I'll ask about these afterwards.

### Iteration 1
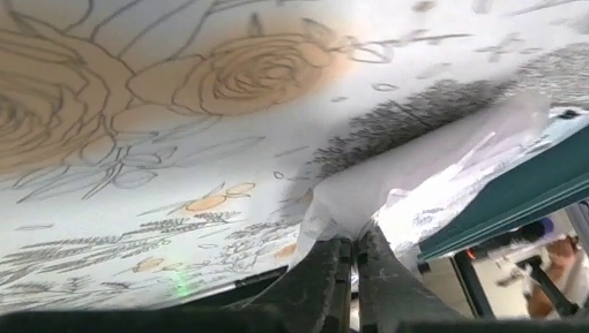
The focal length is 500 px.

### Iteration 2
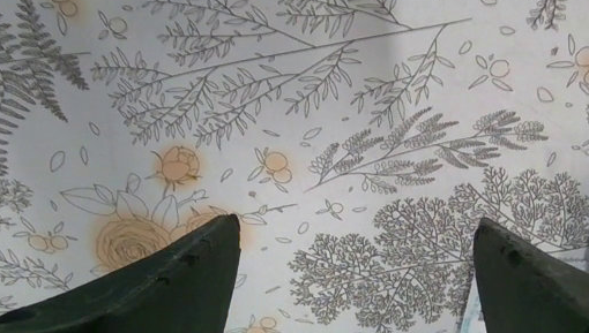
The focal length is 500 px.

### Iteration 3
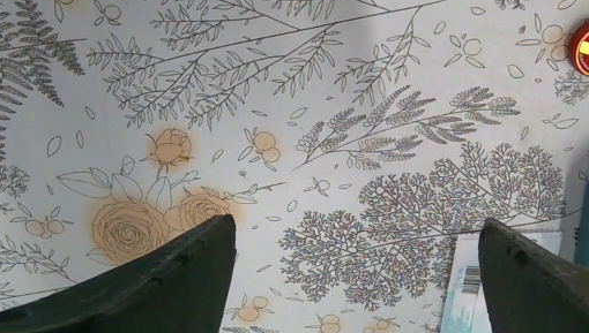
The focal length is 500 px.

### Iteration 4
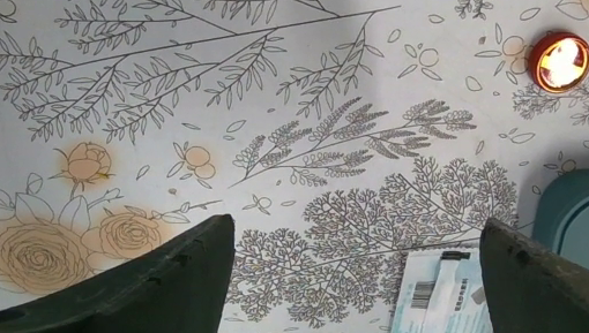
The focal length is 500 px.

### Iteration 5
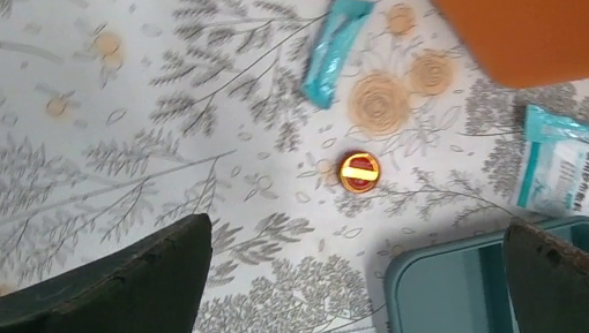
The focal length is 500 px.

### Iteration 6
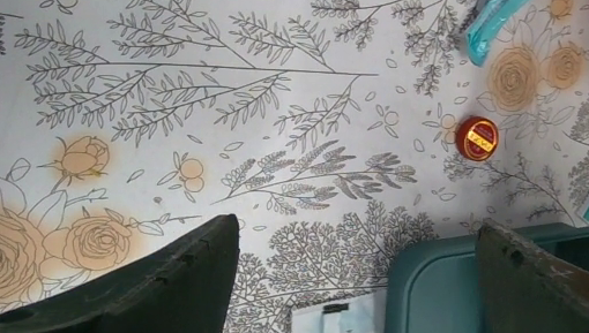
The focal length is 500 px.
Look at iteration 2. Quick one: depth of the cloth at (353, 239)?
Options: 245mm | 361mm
245mm
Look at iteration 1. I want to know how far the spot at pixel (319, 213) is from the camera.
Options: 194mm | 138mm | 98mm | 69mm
138mm
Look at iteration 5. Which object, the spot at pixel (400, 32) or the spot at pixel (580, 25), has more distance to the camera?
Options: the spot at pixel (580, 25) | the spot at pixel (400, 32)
the spot at pixel (400, 32)
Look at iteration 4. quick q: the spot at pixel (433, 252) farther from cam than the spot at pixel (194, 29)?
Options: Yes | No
Yes
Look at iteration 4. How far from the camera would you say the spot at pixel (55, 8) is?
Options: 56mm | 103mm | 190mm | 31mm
190mm
